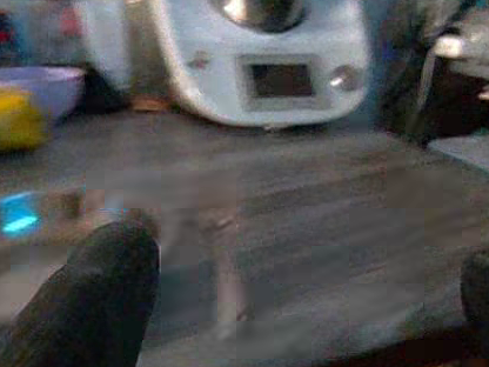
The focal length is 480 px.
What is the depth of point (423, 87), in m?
0.86
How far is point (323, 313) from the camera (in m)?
0.28
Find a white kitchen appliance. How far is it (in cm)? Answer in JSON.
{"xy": [261, 44], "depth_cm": 63.2}
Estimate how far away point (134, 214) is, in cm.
33.4
